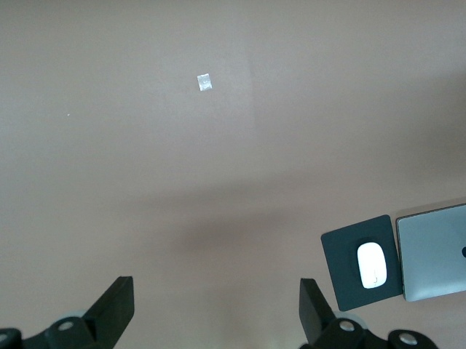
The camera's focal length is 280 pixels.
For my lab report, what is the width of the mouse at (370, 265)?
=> In reality, the mouse at (370, 265) is 59 millimetres wide.
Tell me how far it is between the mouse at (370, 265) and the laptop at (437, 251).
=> The estimated distance from the laptop at (437, 251) to the mouse at (370, 265) is 159 millimetres.
